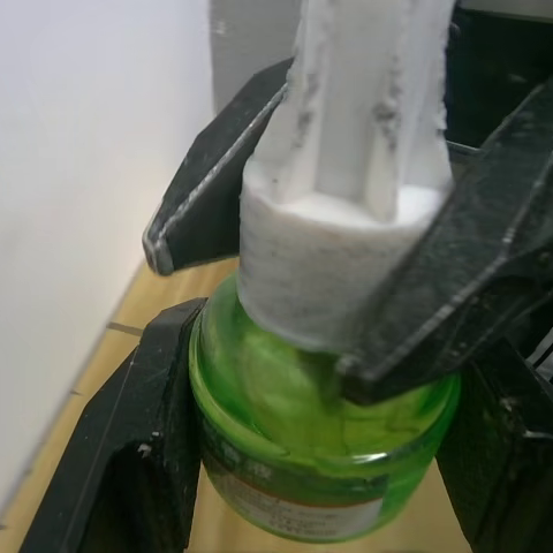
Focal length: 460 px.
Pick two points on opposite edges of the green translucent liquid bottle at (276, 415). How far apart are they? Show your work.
True size ≈ 3.8 cm
Edge pixels: (189, 377), (422, 479)
Size in the image = √((422 - 189)² + (479 - 377)²) = 254 px
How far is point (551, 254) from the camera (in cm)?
5.8
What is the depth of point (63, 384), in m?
0.34
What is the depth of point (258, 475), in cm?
6.2
